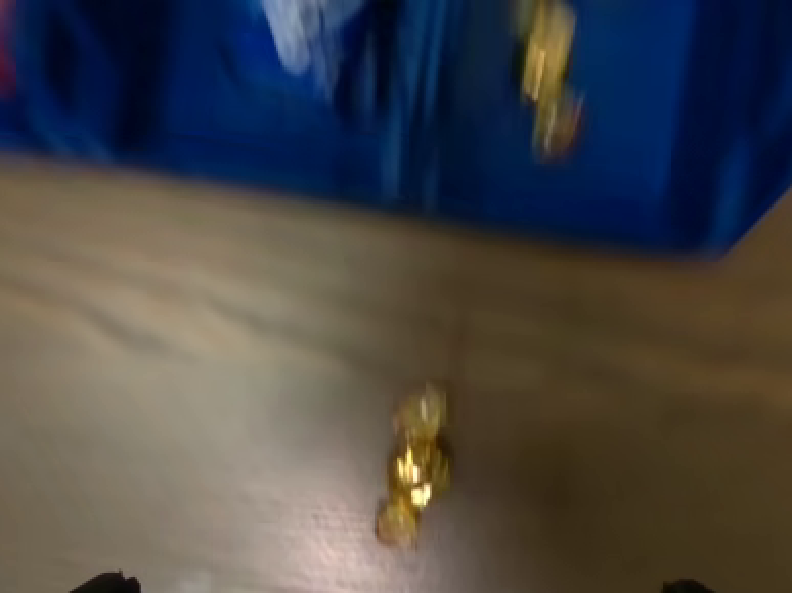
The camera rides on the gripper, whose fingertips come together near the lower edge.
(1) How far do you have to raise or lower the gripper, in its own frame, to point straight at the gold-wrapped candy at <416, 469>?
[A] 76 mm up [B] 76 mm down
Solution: B
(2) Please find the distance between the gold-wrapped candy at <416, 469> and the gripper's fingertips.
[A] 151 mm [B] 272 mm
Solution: A
